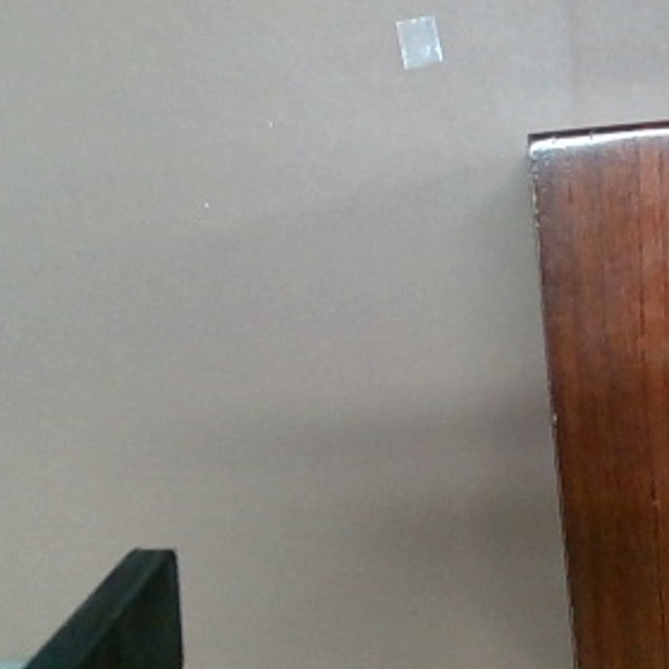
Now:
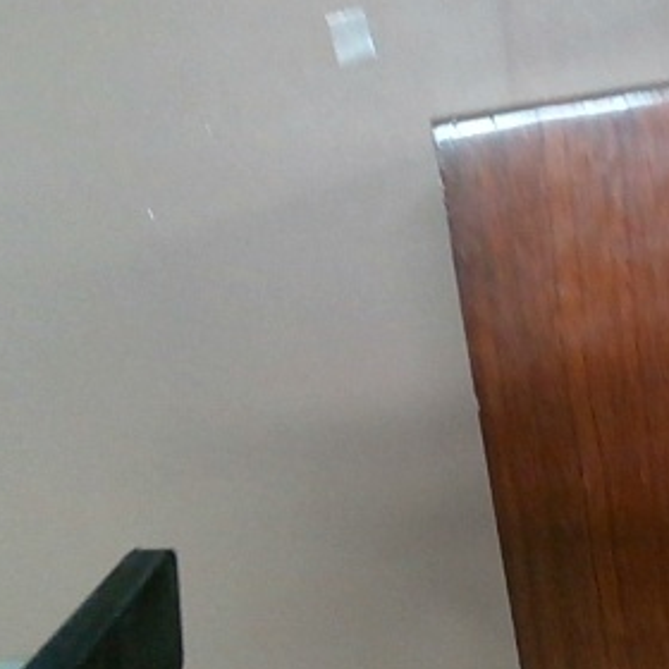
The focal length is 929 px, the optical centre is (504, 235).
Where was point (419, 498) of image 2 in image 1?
[457, 505]
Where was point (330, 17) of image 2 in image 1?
[400, 23]
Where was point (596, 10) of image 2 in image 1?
[665, 32]
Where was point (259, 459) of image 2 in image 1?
[300, 457]
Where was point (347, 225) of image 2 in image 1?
[404, 229]
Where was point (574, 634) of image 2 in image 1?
[635, 653]
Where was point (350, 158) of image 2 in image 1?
[411, 163]
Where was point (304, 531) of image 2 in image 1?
[340, 532]
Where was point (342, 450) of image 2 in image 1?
[384, 453]
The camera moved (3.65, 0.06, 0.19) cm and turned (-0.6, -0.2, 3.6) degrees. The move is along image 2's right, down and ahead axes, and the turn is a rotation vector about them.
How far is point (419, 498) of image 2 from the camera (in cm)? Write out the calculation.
Match in image 1: (457, 505)
Lens distortion: small
Corrected for the turn = (457, 505) rotated by (0.6, 0.2, -3.6) degrees = (477, 497)
Disparity in x = 477 - 419 = 58 px
Pixels from centre = 477 - 504 = -27 px
Depth = (focal length · move right - pixels from centre · move ahead) / disparity = (929 · 3.65 - (-27) · 0.19) / 58 = (3390.85 - (-5.13)) / 58 = 3395.98 / 58 = 58.6 cm
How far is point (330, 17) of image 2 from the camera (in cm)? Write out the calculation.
Match in image 1: (400, 23)
Lens distortion: small
Corrected for the turn = (400, 23) rotated by (0.6, 0.2, -3.6) degrees = (390, 20)
Disparity in x = 390 - 330 = 60 px
Pixels from centre = 390 - 504 = -114 px
Depth = (focal length · move right - pixels from centre · move ahead) / disparity = (929 · 3.65 - (-114) · 0.19) / 60 = (3390.85 - (-21.66)) / 60 = 3412.51 / 60 = 56.9 cm
